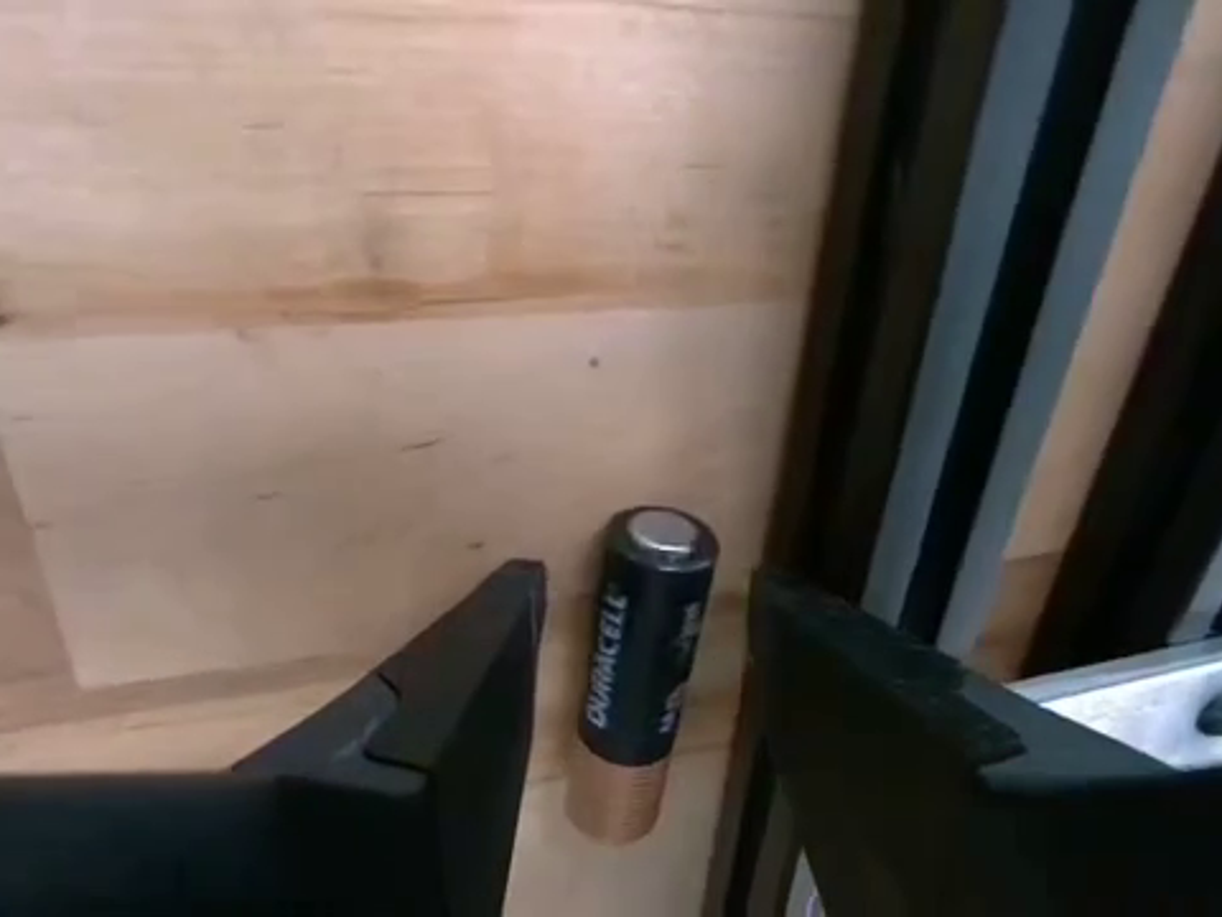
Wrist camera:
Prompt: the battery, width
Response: 1.2 cm.

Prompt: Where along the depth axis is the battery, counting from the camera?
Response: 9.8 cm.

